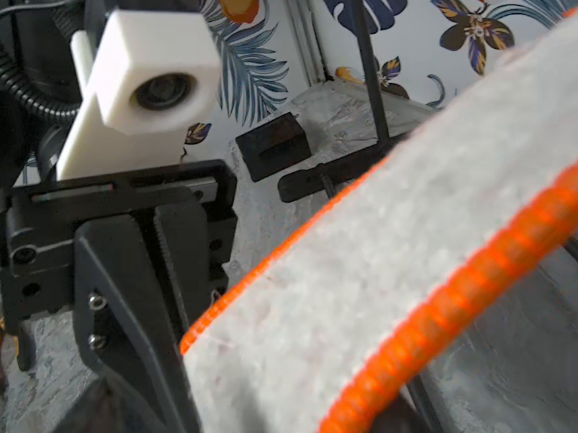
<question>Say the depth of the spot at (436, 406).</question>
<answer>40.4 cm.</answer>
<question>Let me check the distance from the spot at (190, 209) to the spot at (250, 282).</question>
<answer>6.5 cm.</answer>
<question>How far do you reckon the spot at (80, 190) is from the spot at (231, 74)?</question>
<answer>68.5 cm.</answer>
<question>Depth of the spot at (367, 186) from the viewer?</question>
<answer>10.0 cm.</answer>
